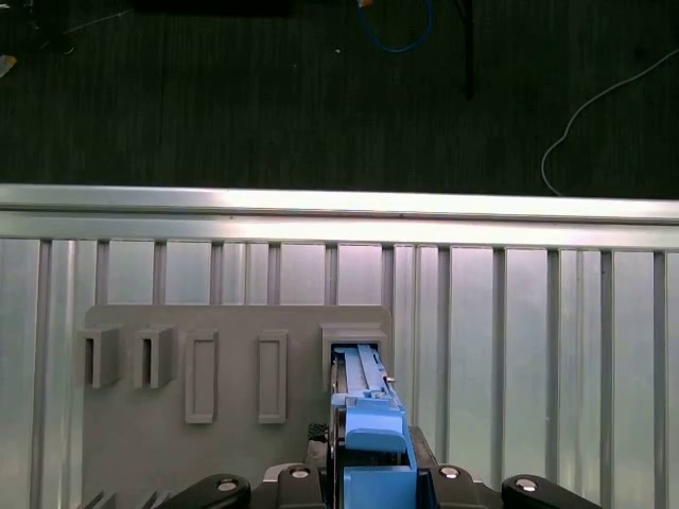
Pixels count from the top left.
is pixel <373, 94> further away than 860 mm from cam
yes
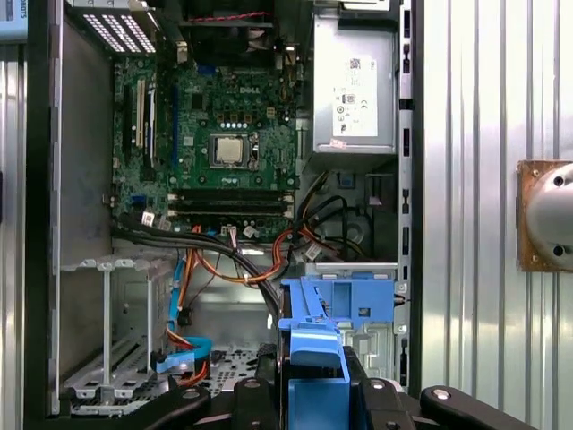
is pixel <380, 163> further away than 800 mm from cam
no
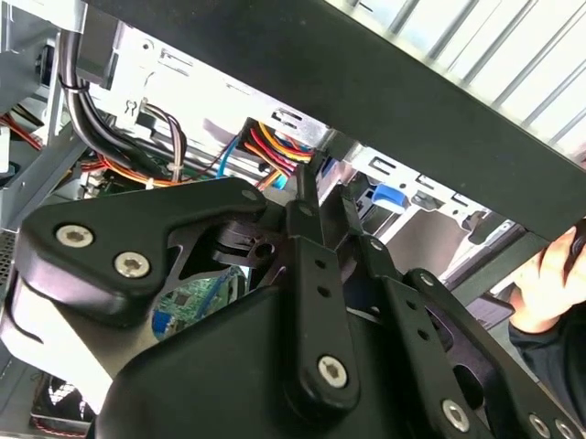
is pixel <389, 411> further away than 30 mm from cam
yes
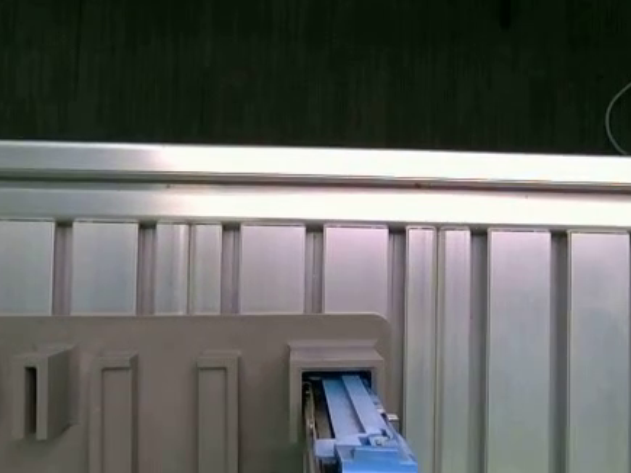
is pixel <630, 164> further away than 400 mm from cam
no
